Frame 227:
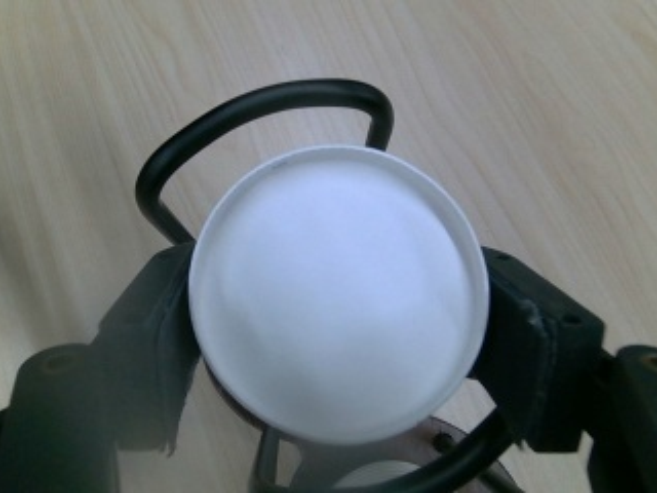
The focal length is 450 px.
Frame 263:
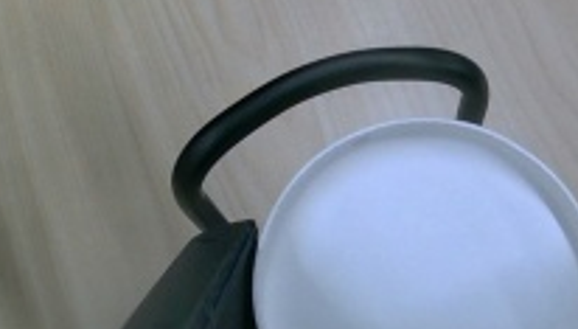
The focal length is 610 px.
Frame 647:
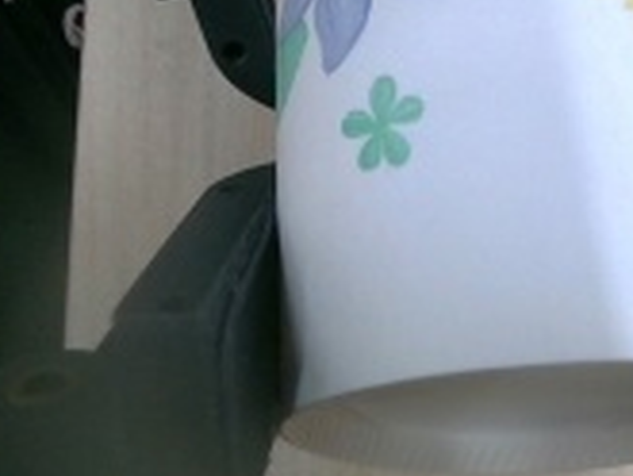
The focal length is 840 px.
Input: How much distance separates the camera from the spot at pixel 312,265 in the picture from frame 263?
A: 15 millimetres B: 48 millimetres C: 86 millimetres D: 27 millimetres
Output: C
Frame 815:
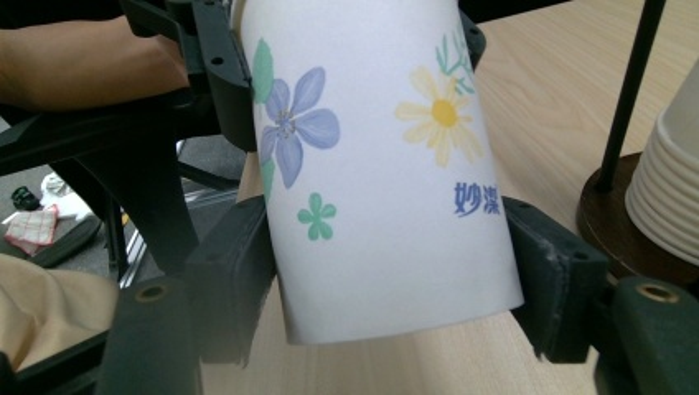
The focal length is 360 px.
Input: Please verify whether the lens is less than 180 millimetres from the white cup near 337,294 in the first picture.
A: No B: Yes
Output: B
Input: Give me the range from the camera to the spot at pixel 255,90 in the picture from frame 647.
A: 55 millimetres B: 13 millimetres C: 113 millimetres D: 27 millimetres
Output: C
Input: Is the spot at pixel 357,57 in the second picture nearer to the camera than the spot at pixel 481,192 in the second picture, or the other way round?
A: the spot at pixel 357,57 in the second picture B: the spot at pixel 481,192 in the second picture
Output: B
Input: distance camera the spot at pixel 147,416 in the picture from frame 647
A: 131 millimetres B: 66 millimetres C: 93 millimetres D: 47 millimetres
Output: B
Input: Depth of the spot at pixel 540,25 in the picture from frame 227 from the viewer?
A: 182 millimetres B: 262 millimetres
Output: B
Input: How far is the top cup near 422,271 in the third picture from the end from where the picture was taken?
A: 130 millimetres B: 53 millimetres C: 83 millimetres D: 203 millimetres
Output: C
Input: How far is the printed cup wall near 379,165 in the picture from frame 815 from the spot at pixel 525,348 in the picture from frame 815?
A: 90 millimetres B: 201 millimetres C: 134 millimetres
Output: C
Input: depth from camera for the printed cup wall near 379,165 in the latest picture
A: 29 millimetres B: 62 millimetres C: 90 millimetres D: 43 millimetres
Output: B
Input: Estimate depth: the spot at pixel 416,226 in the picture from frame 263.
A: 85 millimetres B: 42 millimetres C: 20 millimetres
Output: A
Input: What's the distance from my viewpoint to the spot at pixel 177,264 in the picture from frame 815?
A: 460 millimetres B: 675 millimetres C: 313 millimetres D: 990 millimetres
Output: A
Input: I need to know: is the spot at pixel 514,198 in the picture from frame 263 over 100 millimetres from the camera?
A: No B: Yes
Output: A
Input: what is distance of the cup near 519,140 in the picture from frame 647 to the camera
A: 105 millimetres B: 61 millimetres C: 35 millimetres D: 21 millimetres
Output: B
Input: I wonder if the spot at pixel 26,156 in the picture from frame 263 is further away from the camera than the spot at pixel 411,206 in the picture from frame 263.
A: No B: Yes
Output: B
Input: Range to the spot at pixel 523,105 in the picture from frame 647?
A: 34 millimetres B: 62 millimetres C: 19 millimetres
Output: B
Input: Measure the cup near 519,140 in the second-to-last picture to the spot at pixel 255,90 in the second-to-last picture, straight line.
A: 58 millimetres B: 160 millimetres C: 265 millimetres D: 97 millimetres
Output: A
